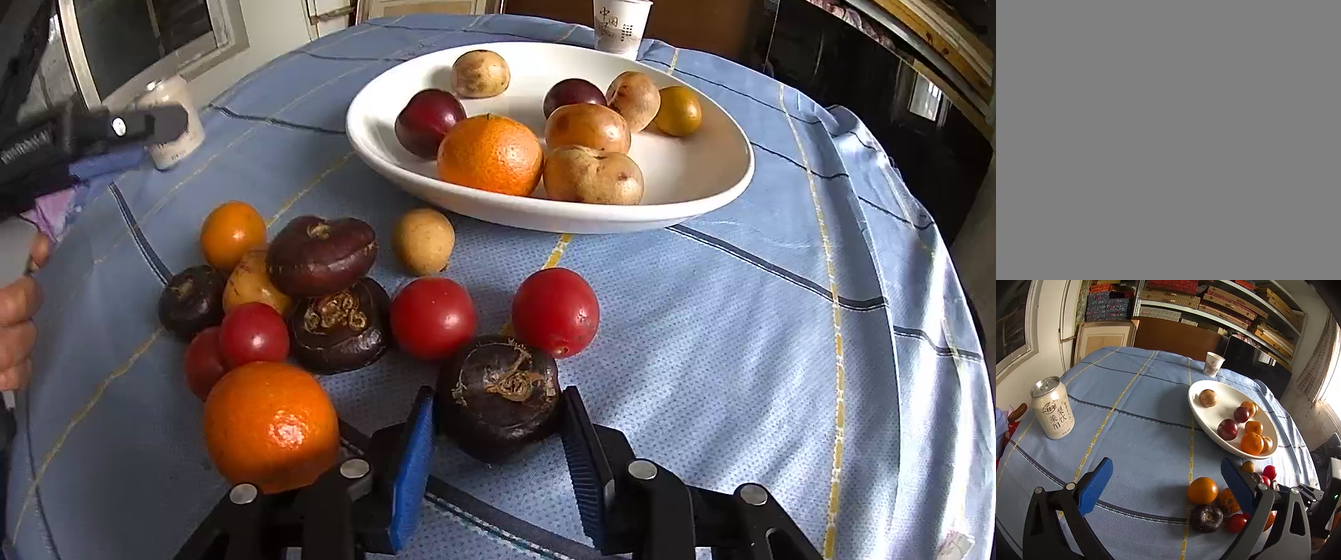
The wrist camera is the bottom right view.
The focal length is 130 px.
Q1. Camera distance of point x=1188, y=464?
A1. 198mm

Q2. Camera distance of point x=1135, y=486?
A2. 158mm

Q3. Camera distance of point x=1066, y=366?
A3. 1044mm

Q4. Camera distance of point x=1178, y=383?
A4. 372mm

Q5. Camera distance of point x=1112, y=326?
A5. 939mm

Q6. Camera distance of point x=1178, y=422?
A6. 259mm

